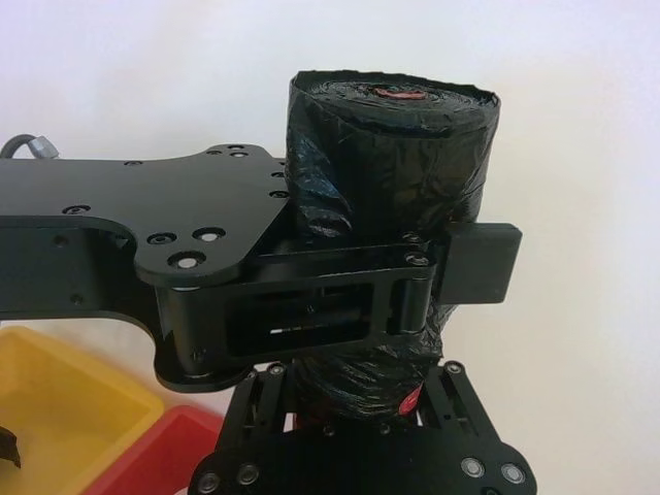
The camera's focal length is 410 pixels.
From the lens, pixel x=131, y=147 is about 30 centimeters away.
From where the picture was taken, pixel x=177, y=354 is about 8 centimeters away.
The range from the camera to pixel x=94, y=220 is 9 centimeters.
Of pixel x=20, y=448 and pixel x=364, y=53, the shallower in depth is pixel x=364, y=53.
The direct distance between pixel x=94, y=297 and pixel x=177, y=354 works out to 2 centimeters.
